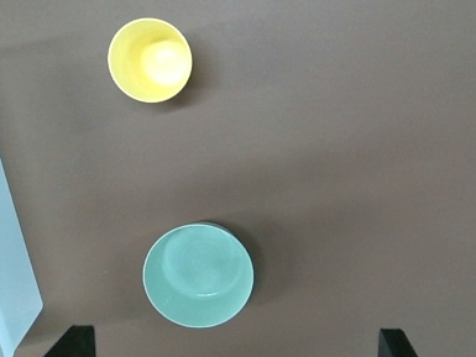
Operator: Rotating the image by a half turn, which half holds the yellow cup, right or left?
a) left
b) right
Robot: b
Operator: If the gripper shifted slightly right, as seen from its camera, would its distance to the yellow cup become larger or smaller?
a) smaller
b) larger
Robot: b
